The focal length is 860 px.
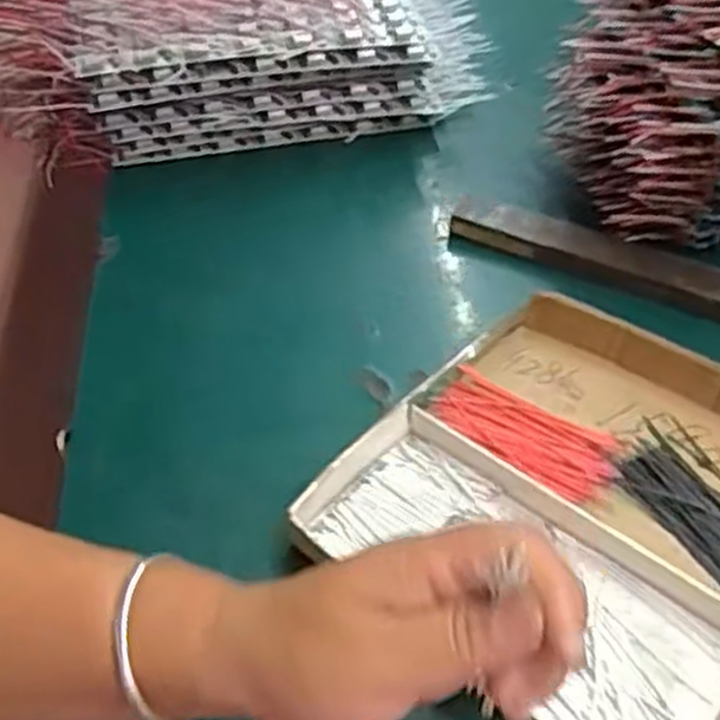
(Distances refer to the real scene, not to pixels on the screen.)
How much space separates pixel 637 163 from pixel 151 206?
1.025ft

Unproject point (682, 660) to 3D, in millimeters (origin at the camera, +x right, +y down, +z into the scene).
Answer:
(130, 123, 363)

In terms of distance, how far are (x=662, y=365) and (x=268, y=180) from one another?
29.9 centimetres

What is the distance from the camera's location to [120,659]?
29.0 centimetres

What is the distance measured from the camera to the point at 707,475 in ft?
1.391

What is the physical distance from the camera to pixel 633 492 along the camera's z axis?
411 mm

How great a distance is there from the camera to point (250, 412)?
0.465 m

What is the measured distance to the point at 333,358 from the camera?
1.579 ft

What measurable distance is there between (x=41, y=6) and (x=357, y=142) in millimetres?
250

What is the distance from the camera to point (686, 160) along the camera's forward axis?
0.498 m

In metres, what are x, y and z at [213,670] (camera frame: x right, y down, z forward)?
(-0.049, 0.102, 0.278)

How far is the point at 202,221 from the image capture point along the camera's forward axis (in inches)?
22.79

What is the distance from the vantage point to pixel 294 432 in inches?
17.88

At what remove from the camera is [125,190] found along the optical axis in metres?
0.598

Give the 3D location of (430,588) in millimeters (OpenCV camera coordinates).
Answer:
(20, 69, 264)
